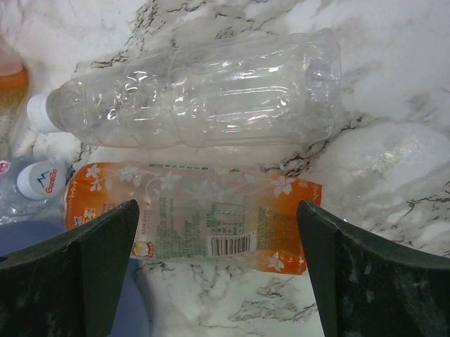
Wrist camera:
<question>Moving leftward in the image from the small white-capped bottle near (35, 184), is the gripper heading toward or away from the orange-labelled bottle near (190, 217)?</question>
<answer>Away from.</answer>
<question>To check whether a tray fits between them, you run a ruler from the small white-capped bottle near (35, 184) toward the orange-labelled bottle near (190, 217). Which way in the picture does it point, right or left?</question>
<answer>Right.</answer>
